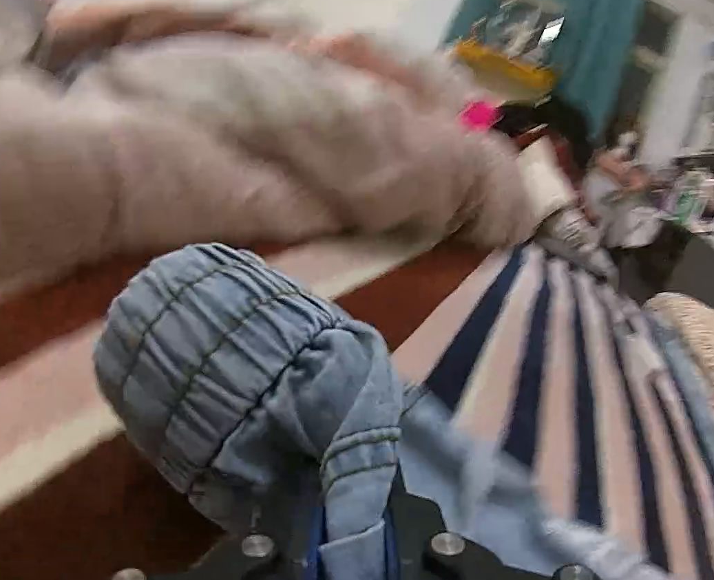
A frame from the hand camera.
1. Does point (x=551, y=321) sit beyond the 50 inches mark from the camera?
No.
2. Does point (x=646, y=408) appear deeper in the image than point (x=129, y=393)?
Yes.
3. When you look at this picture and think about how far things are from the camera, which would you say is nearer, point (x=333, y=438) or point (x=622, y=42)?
Point (x=333, y=438).
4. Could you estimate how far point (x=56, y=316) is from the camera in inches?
~8.7 inches.
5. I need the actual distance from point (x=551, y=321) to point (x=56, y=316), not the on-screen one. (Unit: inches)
~22.3 inches.
